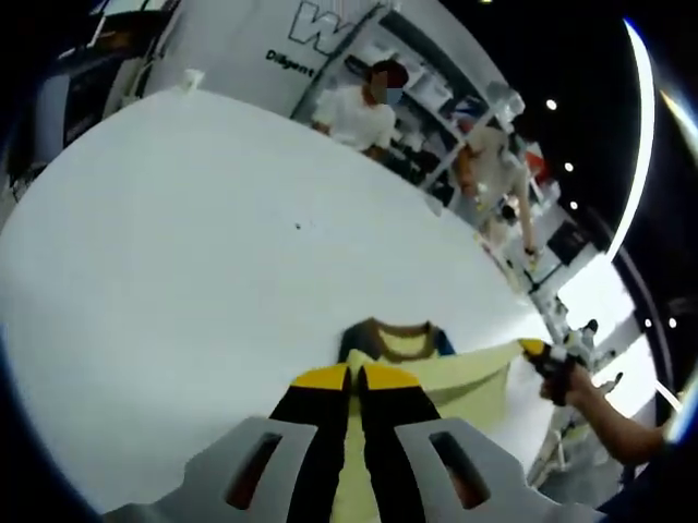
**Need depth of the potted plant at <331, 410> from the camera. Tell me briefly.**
I can't tell, because I don't see any potted plant.

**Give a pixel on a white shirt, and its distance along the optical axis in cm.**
<354, 110>, 116.1cm

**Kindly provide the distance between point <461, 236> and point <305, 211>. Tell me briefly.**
Around 88.4cm.

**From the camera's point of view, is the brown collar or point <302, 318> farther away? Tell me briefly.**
The brown collar is more distant.

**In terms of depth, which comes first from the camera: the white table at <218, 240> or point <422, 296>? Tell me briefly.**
Should be the white table at <218, 240>.

